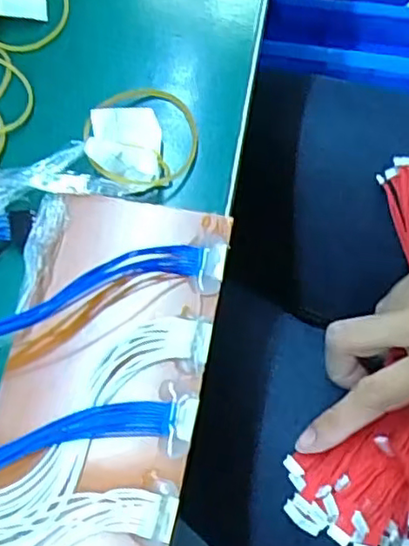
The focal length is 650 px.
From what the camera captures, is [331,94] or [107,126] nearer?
[107,126]

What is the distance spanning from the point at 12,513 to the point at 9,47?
198mm

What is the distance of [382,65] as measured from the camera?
625 mm

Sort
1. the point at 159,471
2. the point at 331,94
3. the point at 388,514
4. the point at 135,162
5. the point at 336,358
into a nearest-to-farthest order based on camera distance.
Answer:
the point at 159,471 < the point at 135,162 < the point at 388,514 < the point at 336,358 < the point at 331,94

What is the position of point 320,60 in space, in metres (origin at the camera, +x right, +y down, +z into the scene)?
(0.116, -0.211, 0.638)

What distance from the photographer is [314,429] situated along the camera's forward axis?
1.089 ft

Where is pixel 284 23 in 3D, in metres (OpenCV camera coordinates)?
(0.089, -0.274, 0.709)

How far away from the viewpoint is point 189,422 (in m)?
0.233

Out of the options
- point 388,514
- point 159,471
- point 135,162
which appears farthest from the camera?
point 388,514

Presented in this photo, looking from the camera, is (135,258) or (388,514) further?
(388,514)

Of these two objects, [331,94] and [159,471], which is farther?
[331,94]

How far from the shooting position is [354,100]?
43.9 cm

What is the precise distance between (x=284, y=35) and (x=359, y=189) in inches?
15.14

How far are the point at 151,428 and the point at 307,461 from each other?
0.136 metres

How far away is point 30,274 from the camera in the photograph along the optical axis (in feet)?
0.805

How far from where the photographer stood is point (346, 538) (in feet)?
1.006

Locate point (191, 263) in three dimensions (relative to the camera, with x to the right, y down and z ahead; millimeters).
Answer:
(-5, -4, 249)

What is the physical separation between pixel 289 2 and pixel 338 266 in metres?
0.384

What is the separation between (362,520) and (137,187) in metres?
0.186

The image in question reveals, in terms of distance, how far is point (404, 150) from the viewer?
0.404 meters

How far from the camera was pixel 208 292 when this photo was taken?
24.9 cm

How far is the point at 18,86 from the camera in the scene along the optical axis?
0.291 m

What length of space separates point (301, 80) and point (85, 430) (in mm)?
295
